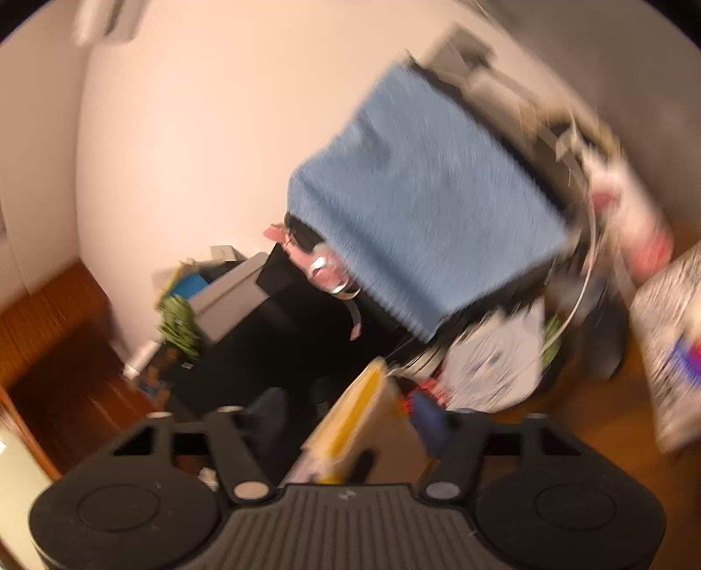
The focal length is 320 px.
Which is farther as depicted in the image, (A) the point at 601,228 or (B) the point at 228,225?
(B) the point at 228,225

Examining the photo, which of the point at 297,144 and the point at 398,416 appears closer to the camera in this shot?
the point at 398,416

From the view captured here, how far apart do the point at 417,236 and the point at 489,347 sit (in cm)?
21.1

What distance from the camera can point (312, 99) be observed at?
0.588 metres

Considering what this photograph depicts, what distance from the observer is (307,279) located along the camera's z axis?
0.680 metres

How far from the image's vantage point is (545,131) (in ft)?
1.137

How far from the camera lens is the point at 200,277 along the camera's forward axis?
803mm

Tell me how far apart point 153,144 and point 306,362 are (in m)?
0.922

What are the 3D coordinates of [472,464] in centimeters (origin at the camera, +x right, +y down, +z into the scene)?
(2.8, 3.2, 6.3)

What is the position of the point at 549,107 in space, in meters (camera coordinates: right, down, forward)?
(0.270, -0.283, 0.305)

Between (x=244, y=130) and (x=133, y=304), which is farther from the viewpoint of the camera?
(x=133, y=304)

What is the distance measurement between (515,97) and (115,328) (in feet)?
8.248

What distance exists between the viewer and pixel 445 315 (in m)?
0.565

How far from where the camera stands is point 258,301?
2.622 ft

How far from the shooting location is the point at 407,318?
52.8cm

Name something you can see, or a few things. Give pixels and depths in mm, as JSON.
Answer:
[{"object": "bag", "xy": [363, 394], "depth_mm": 201}]

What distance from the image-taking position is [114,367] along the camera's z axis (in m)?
2.038

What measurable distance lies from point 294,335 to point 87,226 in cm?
162.9
